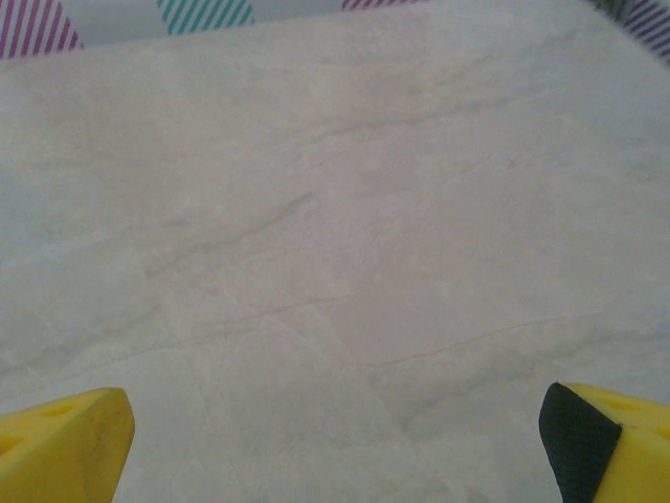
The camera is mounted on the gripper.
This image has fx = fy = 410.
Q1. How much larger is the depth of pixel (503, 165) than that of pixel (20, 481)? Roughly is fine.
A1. 164mm.

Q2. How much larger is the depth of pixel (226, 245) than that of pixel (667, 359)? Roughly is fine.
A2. 59mm.

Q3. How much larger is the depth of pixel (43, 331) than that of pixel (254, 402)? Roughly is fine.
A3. 31mm.

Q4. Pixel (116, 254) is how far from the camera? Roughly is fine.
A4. 214mm.

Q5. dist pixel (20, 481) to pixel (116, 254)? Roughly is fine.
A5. 168mm.

